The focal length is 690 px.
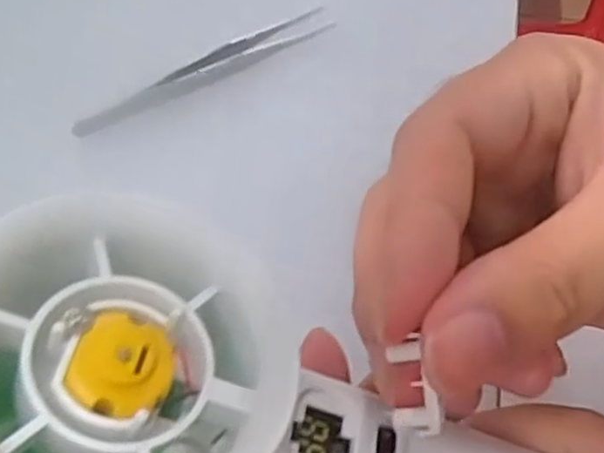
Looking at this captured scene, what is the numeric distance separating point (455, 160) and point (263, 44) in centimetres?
20.4

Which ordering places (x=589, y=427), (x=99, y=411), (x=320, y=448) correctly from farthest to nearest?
(x=589, y=427) → (x=320, y=448) → (x=99, y=411)

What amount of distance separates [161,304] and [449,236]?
0.183 ft

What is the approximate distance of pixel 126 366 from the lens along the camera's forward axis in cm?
11.8

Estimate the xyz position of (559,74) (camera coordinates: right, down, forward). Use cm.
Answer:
(5.7, -3.4, 15.1)

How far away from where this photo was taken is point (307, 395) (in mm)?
138

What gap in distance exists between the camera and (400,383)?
0.433 ft

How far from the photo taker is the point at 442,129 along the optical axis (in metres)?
0.14

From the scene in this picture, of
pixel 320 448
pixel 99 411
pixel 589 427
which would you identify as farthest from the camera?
pixel 589 427

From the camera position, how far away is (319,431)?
5.45 inches

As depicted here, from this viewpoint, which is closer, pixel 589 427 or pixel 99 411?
pixel 99 411

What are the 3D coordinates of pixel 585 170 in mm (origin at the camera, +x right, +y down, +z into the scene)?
(63, -13, 151)

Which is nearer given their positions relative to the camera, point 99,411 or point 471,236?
point 99,411

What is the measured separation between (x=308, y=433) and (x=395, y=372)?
0.02 metres

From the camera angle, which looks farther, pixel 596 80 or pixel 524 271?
pixel 596 80

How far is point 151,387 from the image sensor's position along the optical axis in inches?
4.71

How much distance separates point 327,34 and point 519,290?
0.23 metres

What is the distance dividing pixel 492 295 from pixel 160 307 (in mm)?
61

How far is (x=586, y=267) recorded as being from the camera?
13.1 centimetres

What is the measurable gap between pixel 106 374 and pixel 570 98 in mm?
112

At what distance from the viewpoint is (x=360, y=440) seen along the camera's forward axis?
0.447ft

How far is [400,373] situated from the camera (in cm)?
13.2

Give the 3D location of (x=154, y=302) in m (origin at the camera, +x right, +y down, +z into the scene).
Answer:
(-0.027, 0.014, 0.129)
